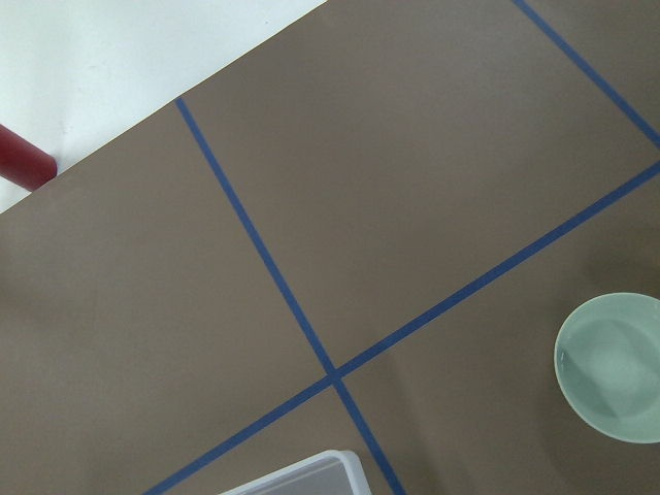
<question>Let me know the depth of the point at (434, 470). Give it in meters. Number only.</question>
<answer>0.431</answer>
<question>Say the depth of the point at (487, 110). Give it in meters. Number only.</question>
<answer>0.519</answer>
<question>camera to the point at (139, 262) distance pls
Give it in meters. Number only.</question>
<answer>0.549</answer>
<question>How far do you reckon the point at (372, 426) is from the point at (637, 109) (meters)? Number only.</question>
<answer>0.414</answer>
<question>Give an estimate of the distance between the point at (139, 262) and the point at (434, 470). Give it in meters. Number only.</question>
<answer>0.381</answer>
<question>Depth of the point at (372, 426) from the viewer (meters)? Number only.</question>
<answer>0.452</answer>
